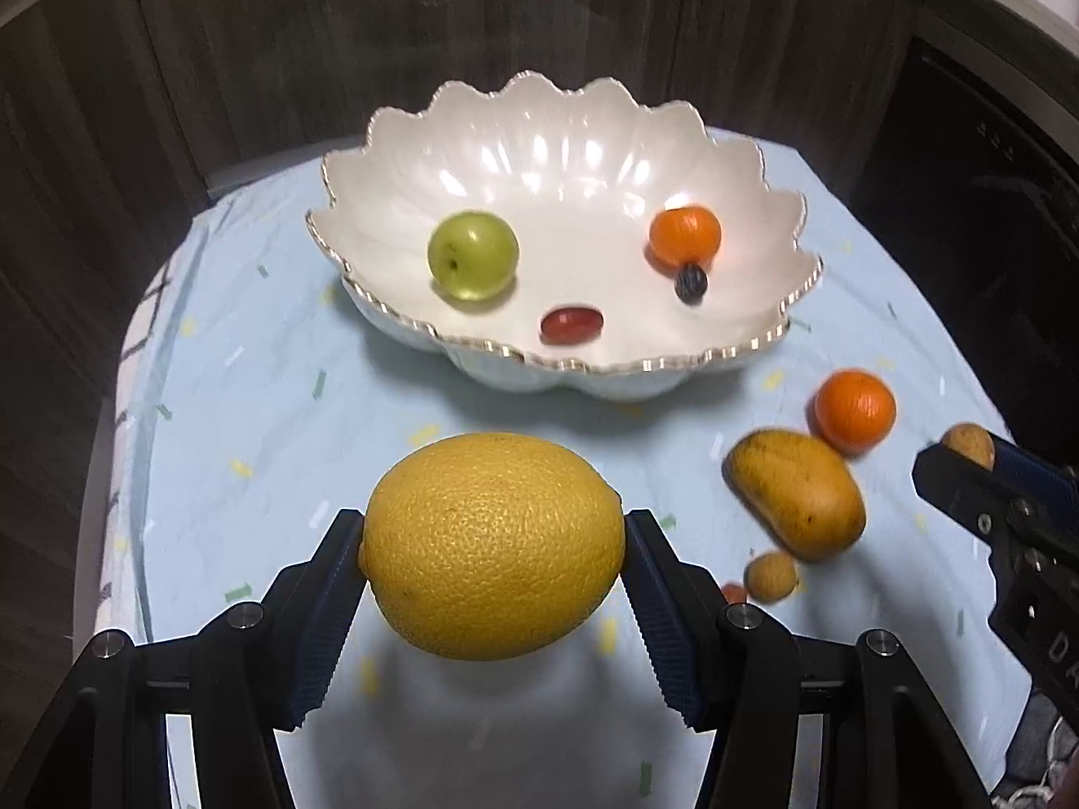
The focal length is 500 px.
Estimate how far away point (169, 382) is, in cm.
25.0
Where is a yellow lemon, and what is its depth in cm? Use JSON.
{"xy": [492, 537], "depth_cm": 9.0}
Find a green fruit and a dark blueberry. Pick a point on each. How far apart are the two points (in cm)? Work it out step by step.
Green fruit: pixel (474, 246), depth ~ 24.6 cm
Dark blueberry: pixel (692, 283), depth ~ 26.8 cm
Gap in the image plane ~ 12.4 cm
Depth gap = 26.8 - 24.6 = 2.2 cm
Distance = sqrt(gap in the image plane**2 + depth gap**2) = sqrt(12.4**2 + 2.2**2) = 12.6 cm
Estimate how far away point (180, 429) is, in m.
0.232
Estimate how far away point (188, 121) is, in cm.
42.7
